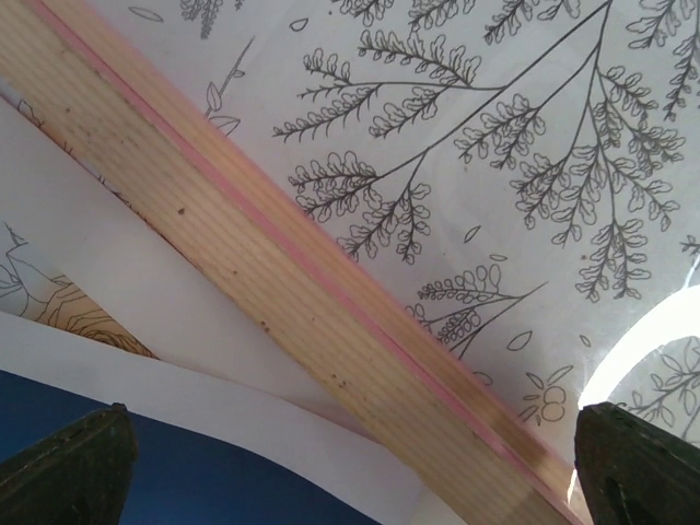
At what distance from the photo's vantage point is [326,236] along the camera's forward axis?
110 mm

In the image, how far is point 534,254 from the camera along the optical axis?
0.352ft

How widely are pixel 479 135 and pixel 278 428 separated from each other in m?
0.085

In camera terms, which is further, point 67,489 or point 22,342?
point 22,342

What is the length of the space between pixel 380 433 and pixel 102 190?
87mm

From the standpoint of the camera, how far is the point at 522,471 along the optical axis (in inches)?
3.75

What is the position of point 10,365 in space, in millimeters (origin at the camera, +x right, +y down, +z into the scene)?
(-89, 27, 122)

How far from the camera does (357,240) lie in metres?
0.110

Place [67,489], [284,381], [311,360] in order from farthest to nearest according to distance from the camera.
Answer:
[284,381]
[311,360]
[67,489]

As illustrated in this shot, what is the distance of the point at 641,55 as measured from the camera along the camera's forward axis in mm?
99

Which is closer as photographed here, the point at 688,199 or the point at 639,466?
the point at 639,466

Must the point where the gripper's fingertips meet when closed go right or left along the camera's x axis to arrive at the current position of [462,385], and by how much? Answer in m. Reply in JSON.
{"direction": "right", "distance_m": 0.025}

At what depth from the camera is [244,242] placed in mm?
93

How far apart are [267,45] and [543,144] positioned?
0.214 ft

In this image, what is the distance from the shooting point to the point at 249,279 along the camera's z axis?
0.307ft

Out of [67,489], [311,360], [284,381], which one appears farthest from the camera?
[284,381]

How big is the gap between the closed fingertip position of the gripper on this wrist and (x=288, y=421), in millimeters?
28

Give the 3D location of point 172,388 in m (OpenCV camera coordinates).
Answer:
(-0.045, 0.032, 0.119)

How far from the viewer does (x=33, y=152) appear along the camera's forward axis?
11.5 cm

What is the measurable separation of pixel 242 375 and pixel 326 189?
0.050m

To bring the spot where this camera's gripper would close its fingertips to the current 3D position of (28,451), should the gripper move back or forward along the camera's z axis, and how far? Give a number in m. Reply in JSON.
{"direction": "back", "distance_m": 0.024}

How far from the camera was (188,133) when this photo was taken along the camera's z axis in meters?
0.104

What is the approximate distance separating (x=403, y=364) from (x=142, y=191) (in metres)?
0.062

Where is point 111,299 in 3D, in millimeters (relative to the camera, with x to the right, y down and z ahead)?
(-60, 9, 117)

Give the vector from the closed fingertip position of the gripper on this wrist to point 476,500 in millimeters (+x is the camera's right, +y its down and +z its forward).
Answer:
(25, 15, 2)

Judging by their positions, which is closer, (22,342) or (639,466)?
(639,466)

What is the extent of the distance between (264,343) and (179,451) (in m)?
0.038
